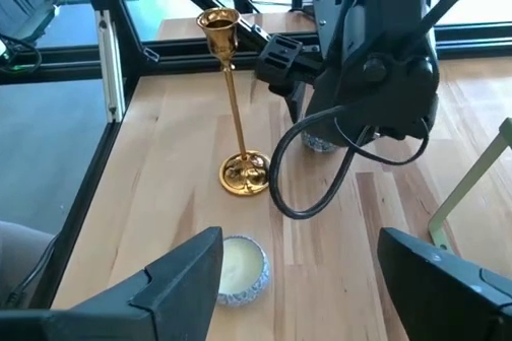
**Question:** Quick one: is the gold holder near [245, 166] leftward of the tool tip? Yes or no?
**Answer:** Yes.

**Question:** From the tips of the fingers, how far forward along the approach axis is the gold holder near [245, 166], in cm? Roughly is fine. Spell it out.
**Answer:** Twenty-eight centimetres.

